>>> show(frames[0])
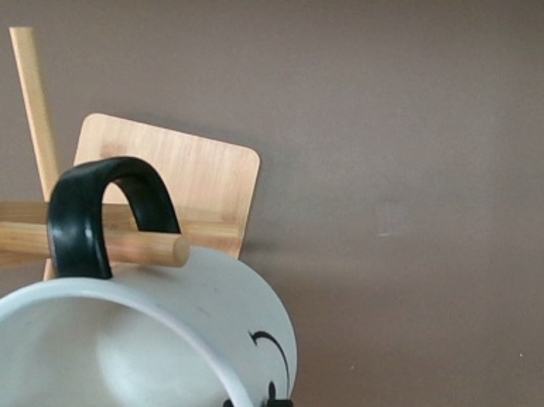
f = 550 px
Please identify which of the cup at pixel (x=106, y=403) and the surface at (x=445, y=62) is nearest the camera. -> The cup at pixel (x=106, y=403).
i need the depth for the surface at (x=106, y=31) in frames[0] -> 50.5 cm.
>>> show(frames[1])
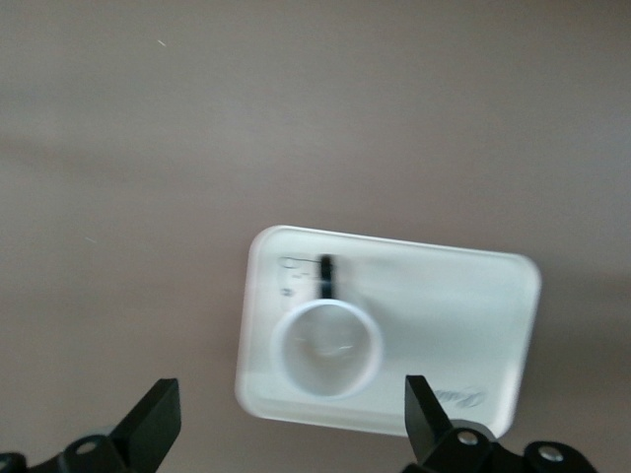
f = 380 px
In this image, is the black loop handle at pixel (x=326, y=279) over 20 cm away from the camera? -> Yep.
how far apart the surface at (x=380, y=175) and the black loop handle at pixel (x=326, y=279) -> 12.3 cm.
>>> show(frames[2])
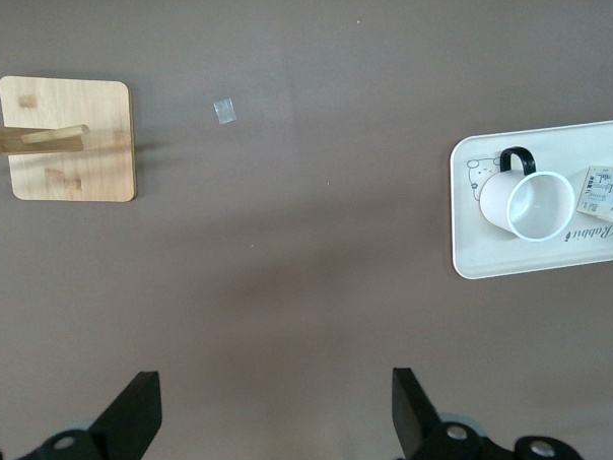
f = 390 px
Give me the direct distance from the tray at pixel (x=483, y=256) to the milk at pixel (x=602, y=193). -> 20.7 cm.
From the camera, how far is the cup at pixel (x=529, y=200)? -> 59.9 cm.
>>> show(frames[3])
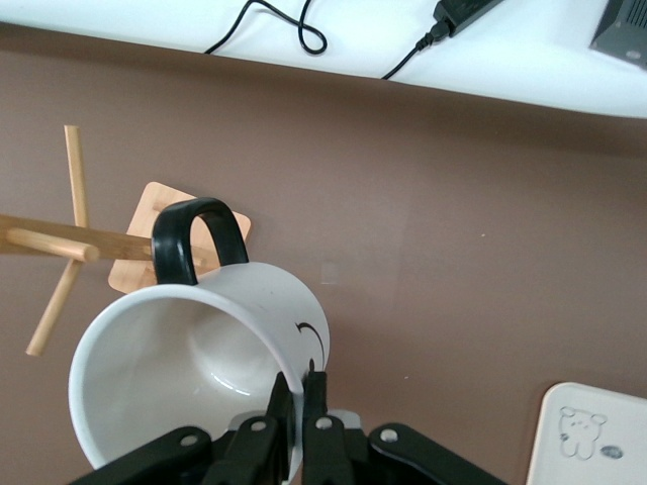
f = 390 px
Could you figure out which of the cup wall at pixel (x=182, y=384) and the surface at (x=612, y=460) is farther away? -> The surface at (x=612, y=460).
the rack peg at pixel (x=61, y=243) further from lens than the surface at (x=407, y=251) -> Nope.
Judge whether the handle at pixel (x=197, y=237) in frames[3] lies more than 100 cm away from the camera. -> Nope.
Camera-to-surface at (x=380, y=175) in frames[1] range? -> 40.2 cm.
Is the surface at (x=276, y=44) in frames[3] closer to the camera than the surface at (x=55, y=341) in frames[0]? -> Nope.
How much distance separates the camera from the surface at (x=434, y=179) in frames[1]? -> 40.2 cm.
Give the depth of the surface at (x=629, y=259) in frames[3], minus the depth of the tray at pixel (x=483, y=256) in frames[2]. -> -8.7 cm.
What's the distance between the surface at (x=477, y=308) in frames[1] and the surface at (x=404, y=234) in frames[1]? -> 11.7 cm.
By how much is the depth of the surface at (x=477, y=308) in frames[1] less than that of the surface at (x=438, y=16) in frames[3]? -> 12.1 cm.
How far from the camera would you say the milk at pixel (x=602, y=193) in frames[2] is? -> 60.9 cm.
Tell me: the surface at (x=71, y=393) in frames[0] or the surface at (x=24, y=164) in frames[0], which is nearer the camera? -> The surface at (x=71, y=393) in frames[0].
